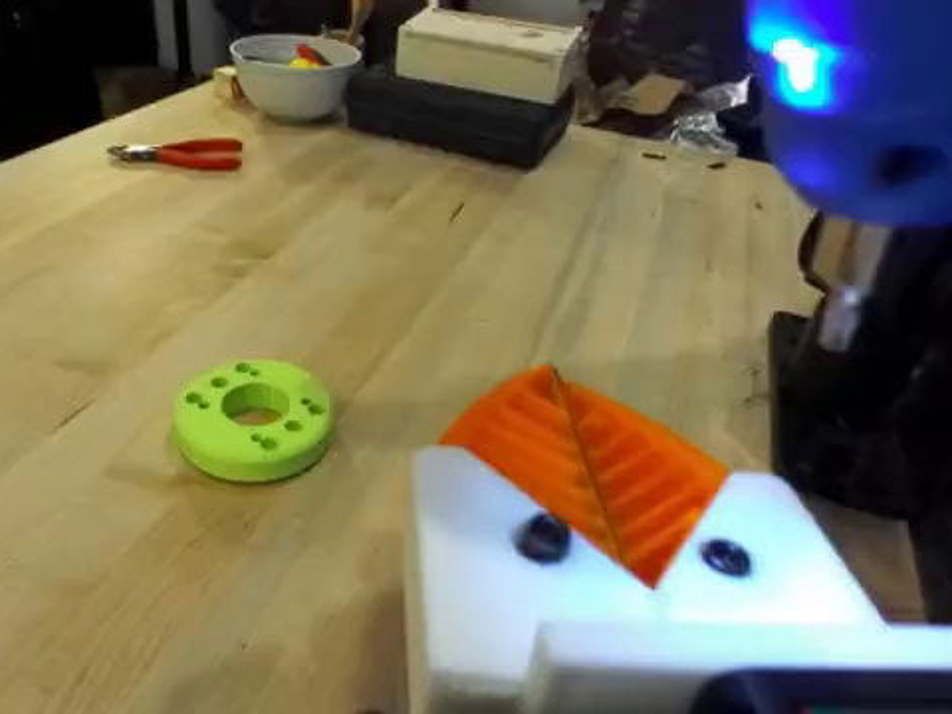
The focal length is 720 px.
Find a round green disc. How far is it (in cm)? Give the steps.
Position in the image: (254, 405)
Edges: (173, 420), (332, 420)
Size in pixels = 332 - 173 = 159 px
Physical size ≈ 8.5 cm
Depth = focal length · physical size / size in pixels = 720 · 8.5 / 159 = 38.5 cm
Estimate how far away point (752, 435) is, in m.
0.444
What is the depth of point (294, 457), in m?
0.377
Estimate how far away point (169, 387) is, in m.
0.438
